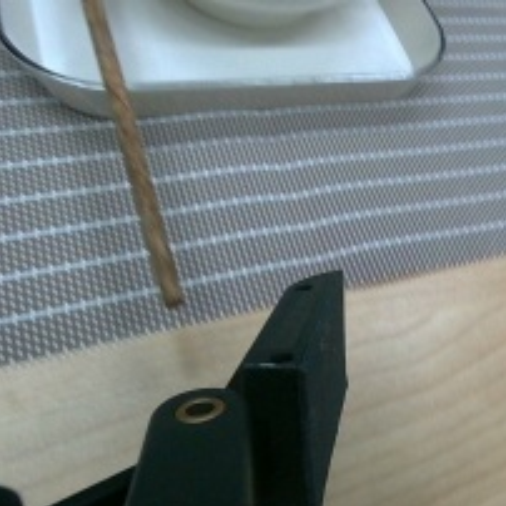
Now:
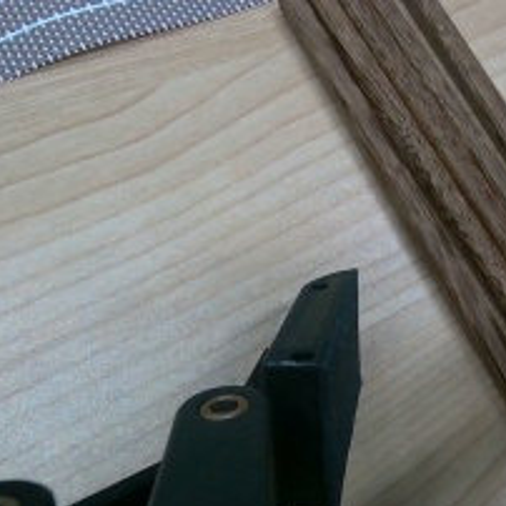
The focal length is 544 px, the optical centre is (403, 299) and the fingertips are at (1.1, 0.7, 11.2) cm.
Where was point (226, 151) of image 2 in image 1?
[481, 381]
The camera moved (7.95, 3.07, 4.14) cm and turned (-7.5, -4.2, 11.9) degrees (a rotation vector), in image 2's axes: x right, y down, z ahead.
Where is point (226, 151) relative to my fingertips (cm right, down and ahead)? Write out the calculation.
Match in image 1: (481, 381)
Lens distortion: small
With the camera's turn undone = (481, 381) rotated by (7.5, 4.2, -11.9) degrees = (529, 288)
Parallax in x = 529 - 226 = 303 px
Pixels from centre = 529 - 403 = 126 px
Depth = (focal length · move right - pixels from centre · move ahead) / parallax = (544 · 7.95 - 126 · 4.14) / 303 = (4324.8 - 521.64) / 303 = 3803.16 / 303 = 12.6 cm
Right of the camera = (x - centre x) · depth / focal length = (226 - 403) · 12.6 / 544 = -4.1 cm
Down from the camera = (y - centre y) · depth / focal length = (151 - 299) · 12.6 / 544 = -3.4 cm
Offset = (right, down, depth) - fingertips = (-4.1, -3.4, 12.6) - (1.1, 0.7, 11.2) = (-5.2, -4.1, 1.4) cm
Is that point where the fingertips would close? no
